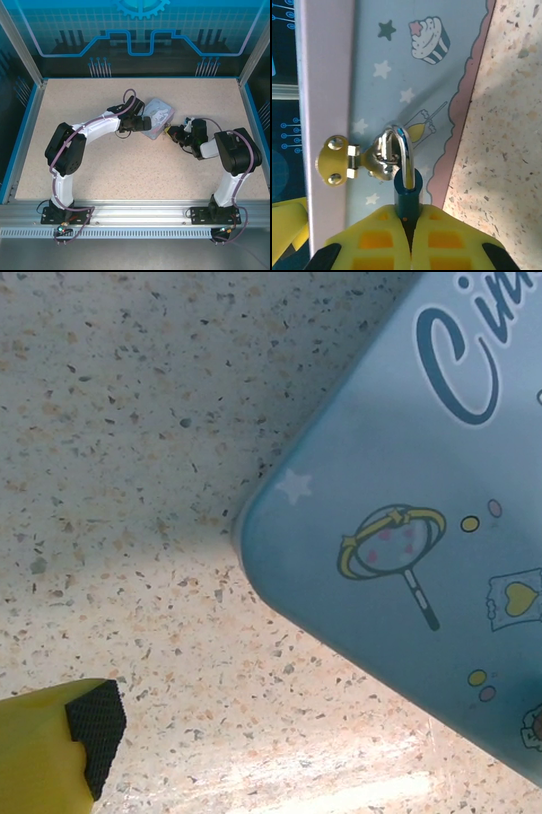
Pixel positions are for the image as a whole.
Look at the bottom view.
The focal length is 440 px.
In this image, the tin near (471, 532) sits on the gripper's right.
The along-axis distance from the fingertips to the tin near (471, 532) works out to 0.014m.
